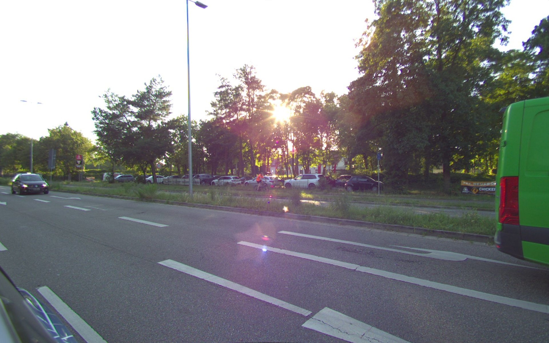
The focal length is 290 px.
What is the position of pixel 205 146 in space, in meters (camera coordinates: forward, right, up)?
(57.57, -13.11, 4.78)

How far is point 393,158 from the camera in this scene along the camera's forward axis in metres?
24.2

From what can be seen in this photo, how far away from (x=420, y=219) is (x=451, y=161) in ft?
56.7

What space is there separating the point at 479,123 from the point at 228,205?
18.6 m

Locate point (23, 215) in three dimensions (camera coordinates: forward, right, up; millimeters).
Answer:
(10832, -9376, -1672)

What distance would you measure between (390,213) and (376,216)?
0.38 meters

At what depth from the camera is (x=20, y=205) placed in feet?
46.7

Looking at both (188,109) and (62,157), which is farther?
(62,157)

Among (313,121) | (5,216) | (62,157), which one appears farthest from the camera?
(62,157)

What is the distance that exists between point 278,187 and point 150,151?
1809 cm

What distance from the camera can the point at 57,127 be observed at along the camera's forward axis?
68.5 m

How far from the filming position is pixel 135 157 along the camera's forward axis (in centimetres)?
4332

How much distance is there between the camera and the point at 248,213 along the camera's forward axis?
10289mm

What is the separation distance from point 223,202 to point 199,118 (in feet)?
150

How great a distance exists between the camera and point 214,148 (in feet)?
188

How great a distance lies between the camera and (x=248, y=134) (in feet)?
193

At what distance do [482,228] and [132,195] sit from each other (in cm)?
1707

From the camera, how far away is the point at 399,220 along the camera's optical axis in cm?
741

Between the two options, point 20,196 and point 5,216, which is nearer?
point 5,216

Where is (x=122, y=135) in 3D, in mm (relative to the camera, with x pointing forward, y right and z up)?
(36568, -18886, 4369)

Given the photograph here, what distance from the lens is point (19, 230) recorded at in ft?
25.4

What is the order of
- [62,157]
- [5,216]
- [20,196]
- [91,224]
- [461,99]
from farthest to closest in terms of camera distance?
[62,157] > [20,196] > [461,99] > [5,216] > [91,224]

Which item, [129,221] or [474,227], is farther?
[129,221]
